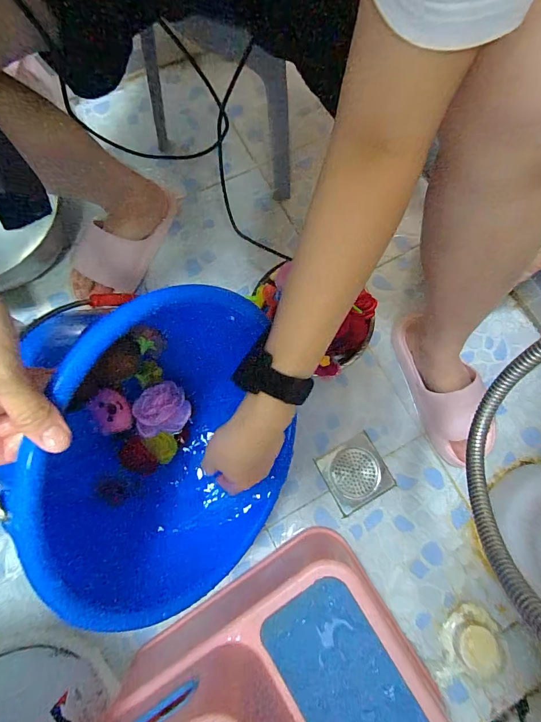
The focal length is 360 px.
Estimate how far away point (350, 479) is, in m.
0.581
